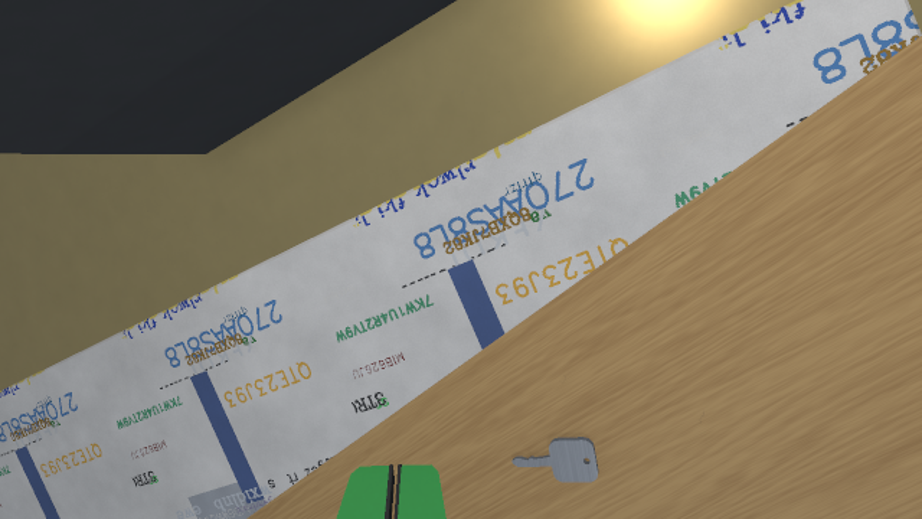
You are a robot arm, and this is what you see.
1. left or right for the key
From what I can see, right.
2. From the tips of the fingers, how far is it to the spot at pixel column 271, row 400?
Roughly 33.4 cm.
3. Along the approach axis only, how far from the fingertips to the key?
It's 14.0 cm.
4. Would the gripper have to move left or right to meet the spot at pixel column 569, row 253?
It's right for the spot at pixel column 569, row 253.
5. Estimate how far the spot at pixel column 903, row 172 sits to the left or right of the gripper tips.
21.9 cm to the right, roughly.
6. What distance is the spot at pixel column 569, row 253 from the camera at?
31.7 cm, roughly.
7. How far is it, along the gripper's heading, from the fingertips to the spot at pixel column 903, row 172?
17.2 cm along the approach axis.
